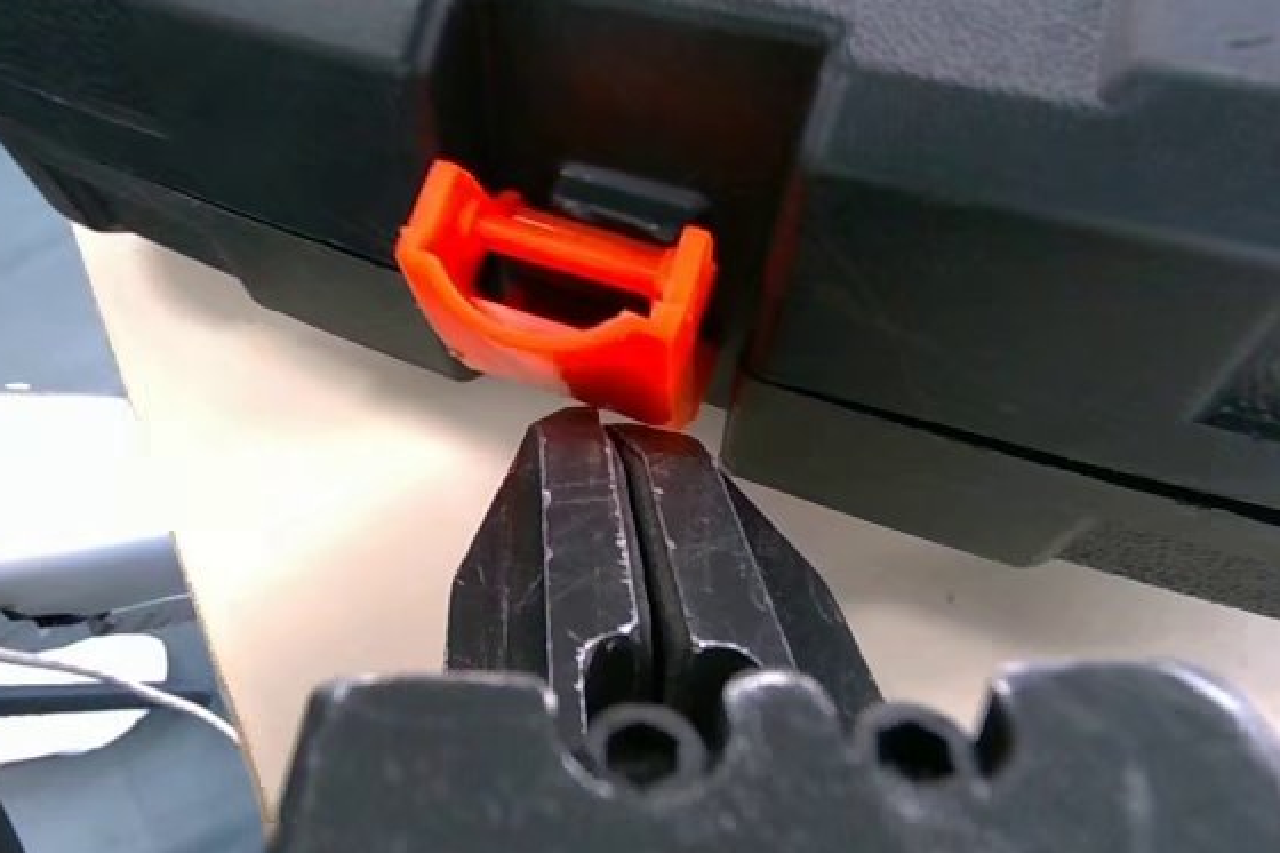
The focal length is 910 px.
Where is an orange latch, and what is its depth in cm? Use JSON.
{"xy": [636, 362], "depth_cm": 7.8}
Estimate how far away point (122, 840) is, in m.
0.839
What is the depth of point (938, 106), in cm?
6.6
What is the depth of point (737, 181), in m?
0.079
